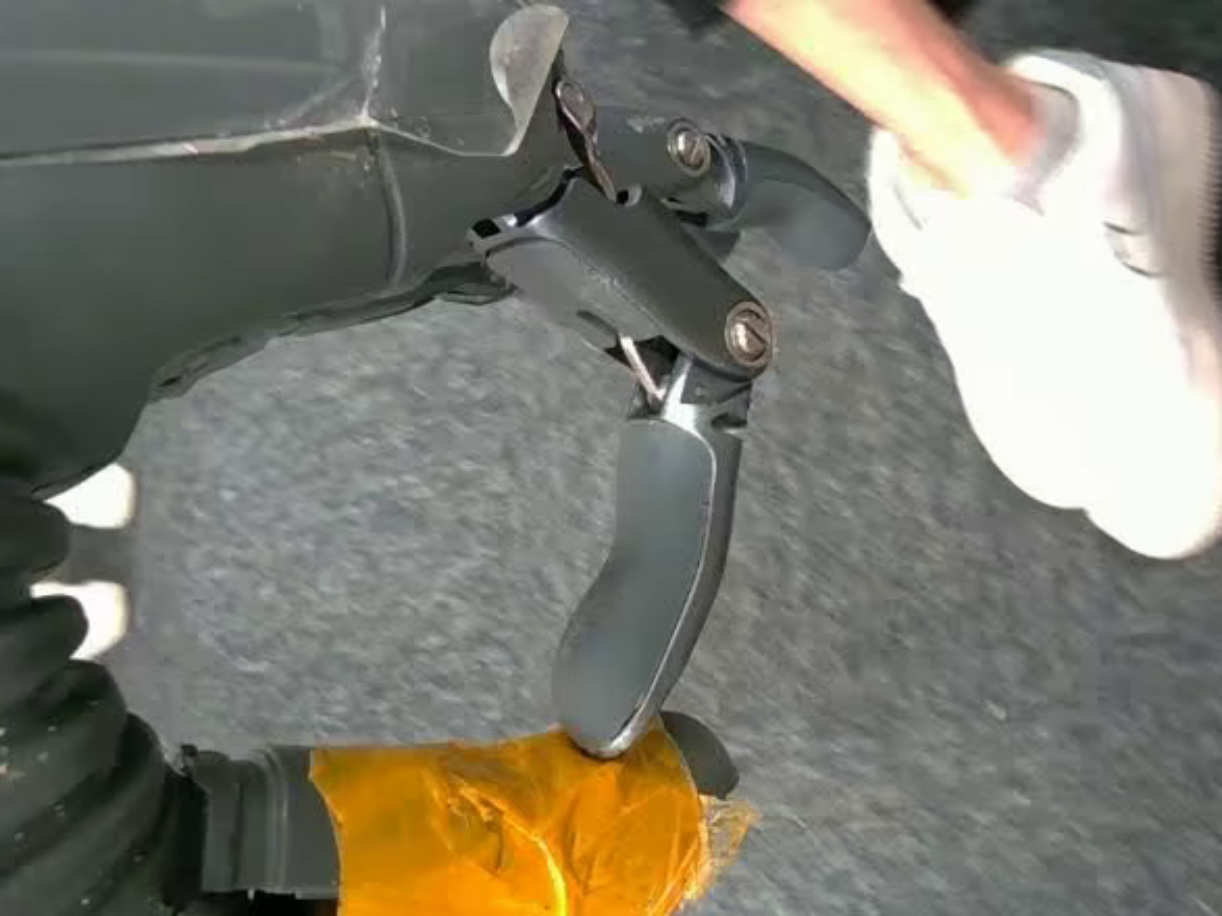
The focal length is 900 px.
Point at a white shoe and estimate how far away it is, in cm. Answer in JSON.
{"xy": [1056, 271], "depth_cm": 45.9}
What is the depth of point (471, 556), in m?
0.888
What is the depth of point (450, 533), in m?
0.906
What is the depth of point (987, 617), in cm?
63.9
